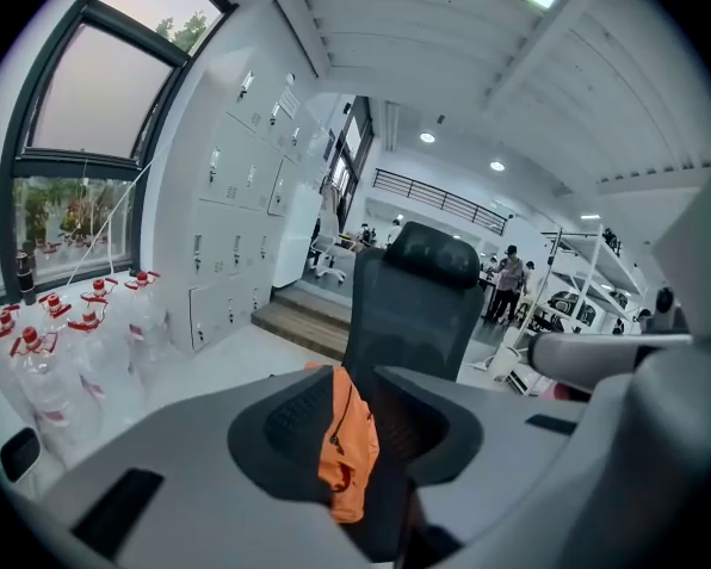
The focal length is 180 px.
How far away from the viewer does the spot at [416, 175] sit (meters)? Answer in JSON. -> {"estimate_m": 4.503}
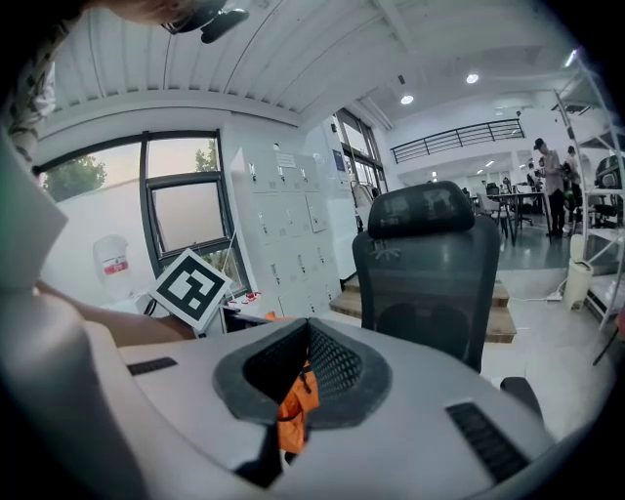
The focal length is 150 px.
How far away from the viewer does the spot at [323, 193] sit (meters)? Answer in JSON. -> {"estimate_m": 1.695}
